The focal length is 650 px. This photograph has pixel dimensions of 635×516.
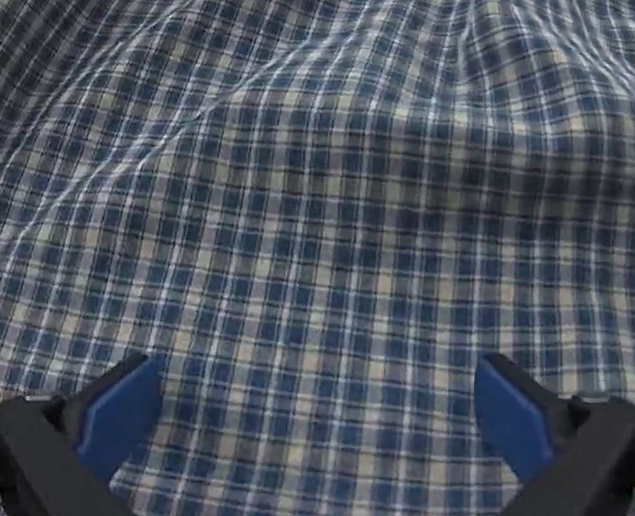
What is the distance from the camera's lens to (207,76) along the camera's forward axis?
24.1 cm

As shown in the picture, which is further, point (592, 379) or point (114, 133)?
point (114, 133)

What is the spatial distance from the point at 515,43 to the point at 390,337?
0.114m

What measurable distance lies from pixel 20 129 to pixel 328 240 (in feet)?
0.431

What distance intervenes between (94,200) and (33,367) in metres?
0.061

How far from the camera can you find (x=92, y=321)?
19.5cm

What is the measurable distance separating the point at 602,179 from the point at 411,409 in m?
0.095

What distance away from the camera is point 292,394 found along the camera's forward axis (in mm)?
183

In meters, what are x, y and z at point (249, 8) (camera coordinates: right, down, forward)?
(-0.028, -0.102, 0.251)

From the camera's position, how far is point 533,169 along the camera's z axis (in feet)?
0.649

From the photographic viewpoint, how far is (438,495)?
168mm

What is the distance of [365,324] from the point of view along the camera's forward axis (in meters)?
0.193

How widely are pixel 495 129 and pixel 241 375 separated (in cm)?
11.1

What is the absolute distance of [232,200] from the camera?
0.690 ft

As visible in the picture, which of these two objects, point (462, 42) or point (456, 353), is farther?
point (462, 42)

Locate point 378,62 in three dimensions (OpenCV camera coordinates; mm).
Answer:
(22, -72, 230)

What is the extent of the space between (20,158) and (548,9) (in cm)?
21.6

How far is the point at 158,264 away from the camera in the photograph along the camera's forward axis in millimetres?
203

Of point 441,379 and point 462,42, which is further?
point 462,42

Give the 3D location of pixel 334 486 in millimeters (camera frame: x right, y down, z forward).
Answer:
(4, 63, 170)

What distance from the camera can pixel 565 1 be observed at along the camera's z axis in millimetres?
245
